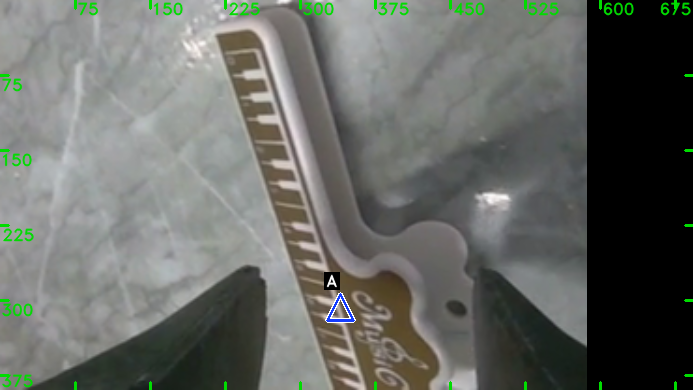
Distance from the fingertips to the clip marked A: two centimetres.
